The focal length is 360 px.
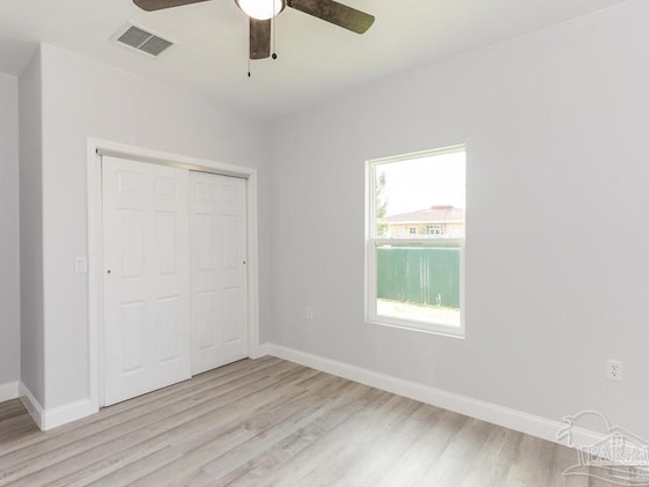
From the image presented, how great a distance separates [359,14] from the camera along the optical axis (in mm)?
1833

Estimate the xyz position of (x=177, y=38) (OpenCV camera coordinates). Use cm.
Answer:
(-101, -141, 248)

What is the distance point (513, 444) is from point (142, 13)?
356 cm

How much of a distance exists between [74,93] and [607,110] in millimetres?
3620

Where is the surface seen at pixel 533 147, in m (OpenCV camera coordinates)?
(1.42, -0.65, 2.50)

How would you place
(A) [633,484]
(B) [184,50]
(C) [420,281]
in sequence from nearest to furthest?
(A) [633,484], (B) [184,50], (C) [420,281]

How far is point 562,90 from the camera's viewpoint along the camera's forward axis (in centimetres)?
239

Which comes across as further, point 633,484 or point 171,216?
point 171,216

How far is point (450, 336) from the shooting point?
290 cm

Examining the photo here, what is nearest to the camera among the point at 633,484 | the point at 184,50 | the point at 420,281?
the point at 633,484

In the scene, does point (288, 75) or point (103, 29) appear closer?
point (103, 29)

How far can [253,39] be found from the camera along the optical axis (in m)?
1.99

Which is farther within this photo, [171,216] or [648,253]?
[171,216]

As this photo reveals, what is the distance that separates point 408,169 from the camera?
3.23 meters

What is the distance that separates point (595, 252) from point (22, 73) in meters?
4.39

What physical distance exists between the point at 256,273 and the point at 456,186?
228 cm

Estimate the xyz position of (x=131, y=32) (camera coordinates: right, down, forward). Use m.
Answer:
(-1.29, -1.40, 2.39)

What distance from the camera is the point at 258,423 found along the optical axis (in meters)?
2.63

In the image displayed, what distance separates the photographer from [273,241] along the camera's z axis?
164 inches

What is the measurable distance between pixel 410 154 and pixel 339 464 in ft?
7.73

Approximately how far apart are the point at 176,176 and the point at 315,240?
146 cm

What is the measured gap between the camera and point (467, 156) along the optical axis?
2.77m

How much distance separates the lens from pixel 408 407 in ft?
9.52
